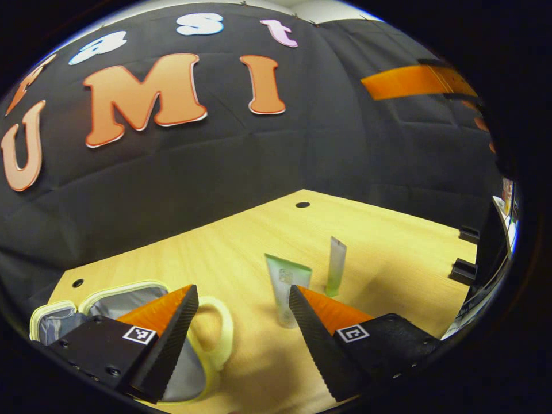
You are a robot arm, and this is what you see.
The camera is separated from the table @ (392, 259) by 13.2 inches.
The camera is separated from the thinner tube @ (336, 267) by 10.0 inches.
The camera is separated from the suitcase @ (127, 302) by 8.6 inches.
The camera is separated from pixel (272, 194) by 30.1 inches.
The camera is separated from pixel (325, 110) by 29.2 inches.
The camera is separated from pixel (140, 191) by 17.4 inches.
